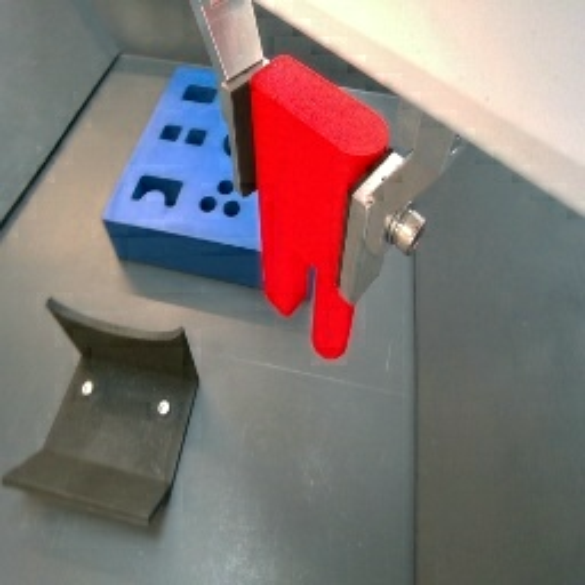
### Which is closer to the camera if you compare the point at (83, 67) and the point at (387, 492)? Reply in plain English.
Looks like the point at (387, 492).

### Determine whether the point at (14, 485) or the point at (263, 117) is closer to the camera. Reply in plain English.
The point at (263, 117) is in front.

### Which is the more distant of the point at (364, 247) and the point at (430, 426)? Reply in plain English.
That would be the point at (430, 426).

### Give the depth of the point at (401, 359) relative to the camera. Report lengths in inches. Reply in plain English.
The camera is 14.2 in from the point at (401, 359).

